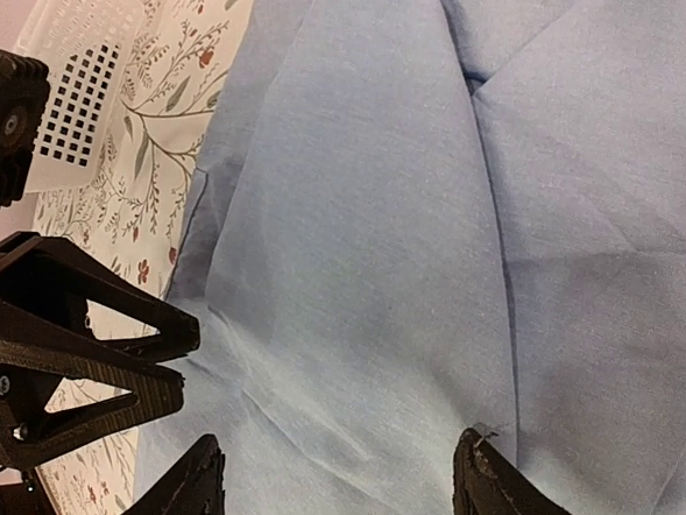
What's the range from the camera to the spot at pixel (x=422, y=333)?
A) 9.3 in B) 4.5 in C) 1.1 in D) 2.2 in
B

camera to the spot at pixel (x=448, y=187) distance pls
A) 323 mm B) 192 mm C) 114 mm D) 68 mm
C

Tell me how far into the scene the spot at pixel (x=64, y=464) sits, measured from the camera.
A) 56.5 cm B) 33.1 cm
B

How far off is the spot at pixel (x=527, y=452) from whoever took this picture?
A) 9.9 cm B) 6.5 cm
A

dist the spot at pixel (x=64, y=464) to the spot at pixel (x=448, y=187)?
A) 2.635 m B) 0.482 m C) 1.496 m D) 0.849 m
B

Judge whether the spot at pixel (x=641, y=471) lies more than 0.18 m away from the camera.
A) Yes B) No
B

